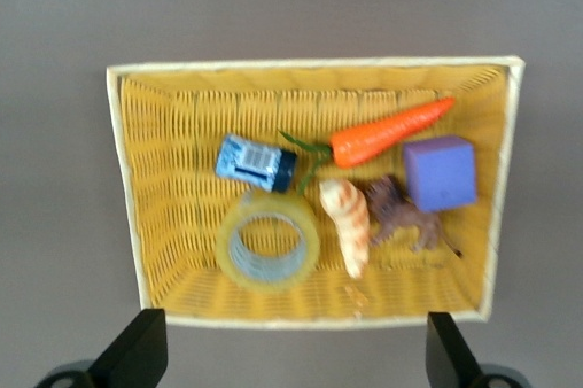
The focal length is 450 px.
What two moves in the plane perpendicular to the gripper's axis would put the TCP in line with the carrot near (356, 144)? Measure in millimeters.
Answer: 41 to the right / 42 up
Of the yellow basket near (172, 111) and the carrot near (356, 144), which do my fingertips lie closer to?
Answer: carrot
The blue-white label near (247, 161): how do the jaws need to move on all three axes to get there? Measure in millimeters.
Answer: 70 to the left / 25 up / 291 forward
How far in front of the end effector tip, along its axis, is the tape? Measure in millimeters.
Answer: 323
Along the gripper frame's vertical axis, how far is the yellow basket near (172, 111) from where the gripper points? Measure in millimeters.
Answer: 75 up
